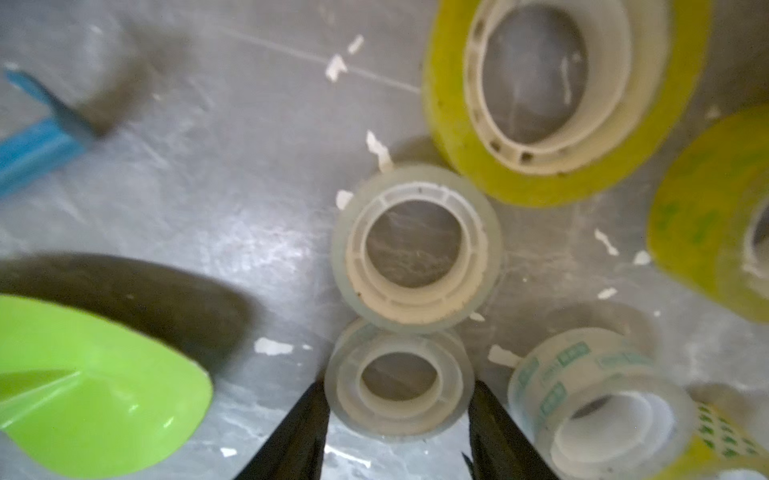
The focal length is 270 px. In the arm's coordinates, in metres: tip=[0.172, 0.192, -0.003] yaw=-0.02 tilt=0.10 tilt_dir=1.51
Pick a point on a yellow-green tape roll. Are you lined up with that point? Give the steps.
Yellow-green tape roll: pixel (711, 199)
Where the gripper would land: (394, 395)
Offset right in the picture ≈ 0.068 m
Offset up in the picture ≈ 0.068 m
Picture right, in the arm's axes = (cos(yaw), sin(yaw)) = (cos(-0.02), sin(-0.02)) = (1.000, -0.020)
Picture up, in the arm's axes = (-sin(yaw), cos(yaw)) = (0.020, 1.000)
Move = offset right · picture right + offset up · picture up = 0.068 · (1.000, -0.020) + 0.068 · (0.020, 1.000) = (0.069, 0.067) m
Target = tip + move = (0.172, 0.192) + (0.069, 0.067) = (0.241, 0.259) m
Length of the move = √(0.069² + 0.067²) = 0.096 m
Lined up (within 0.02 m)? 0.096 ≥ 0.02, so no
